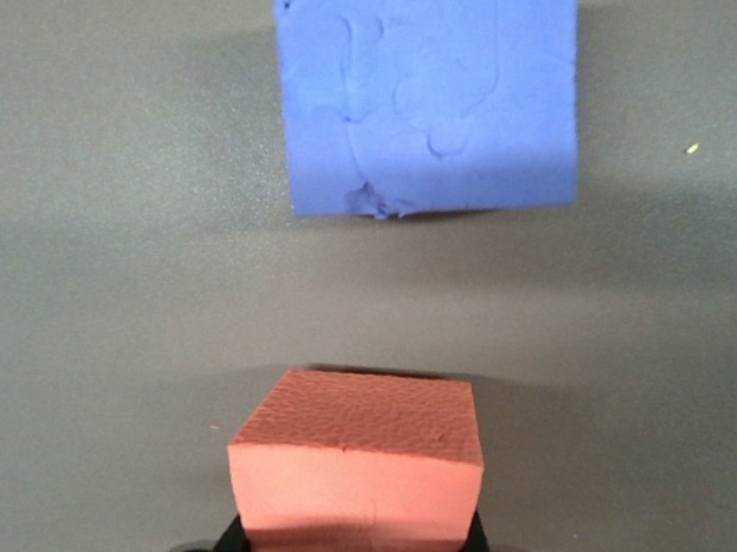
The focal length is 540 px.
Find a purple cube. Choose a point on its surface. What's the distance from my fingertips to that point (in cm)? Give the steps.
Where the fingertips would meet: at (361, 537), depth ≈ 16.4 cm
Purple cube: at (426, 100), depth ≈ 11.0 cm
Forward = object depth - fingertip depth = 11.0 - 16.4 = -5.4 cm
Right of the fingertips ≈ 1.7 cm
Down from the fingertips ≈ -11.0 cm
Straight-line distance = √(forward² + right² + down²) = √((-5.4)² + 1.7² + (-11.0)²) = 12.4 cm
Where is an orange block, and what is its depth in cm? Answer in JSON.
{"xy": [358, 447], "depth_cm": 12.2}
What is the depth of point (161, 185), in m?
0.177
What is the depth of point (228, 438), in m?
0.197
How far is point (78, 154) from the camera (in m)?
0.176
